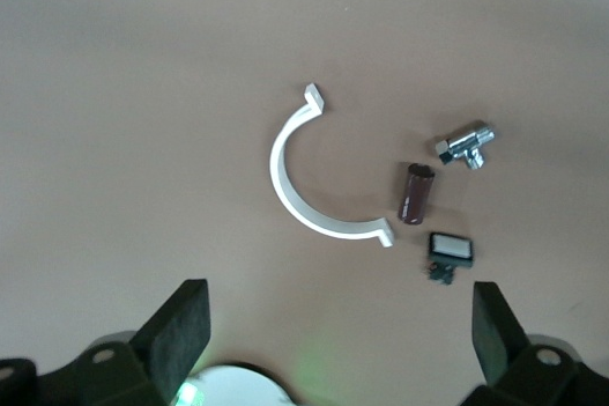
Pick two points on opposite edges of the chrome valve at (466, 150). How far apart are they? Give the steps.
Physical size ~ 5.5 cm
Edges: (443, 162), (493, 138)
Size in the image = sqrt((493 - 443)**2 + (162 - 138)**2) = 55 px
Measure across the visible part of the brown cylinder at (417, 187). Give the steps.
Physical size ~ 6.4 cm
Edges: (408, 223), (423, 166)
Size in the image = sqrt((423 - 408)**2 + (223 - 166)**2) = 59 px
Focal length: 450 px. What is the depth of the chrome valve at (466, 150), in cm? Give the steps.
Distance = focal length * physical size / size in the image = 450 * 5.5 / 55 = 45.0 cm
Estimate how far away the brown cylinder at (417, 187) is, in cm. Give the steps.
Distance = focal length * physical size / size in the image = 450 * 6.4 / 59 = 48.8 cm
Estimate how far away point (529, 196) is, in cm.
48.0
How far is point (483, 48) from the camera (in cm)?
42.2
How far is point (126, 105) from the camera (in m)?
0.486
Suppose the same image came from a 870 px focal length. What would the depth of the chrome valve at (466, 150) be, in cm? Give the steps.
Distance = focal length * physical size / size in the image = 870 * 5.5 / 55 = 87.0 cm
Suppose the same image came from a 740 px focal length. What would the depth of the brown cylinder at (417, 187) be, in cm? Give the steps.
Distance = focal length * physical size / size in the image = 740 * 6.4 / 59 = 80.3 cm
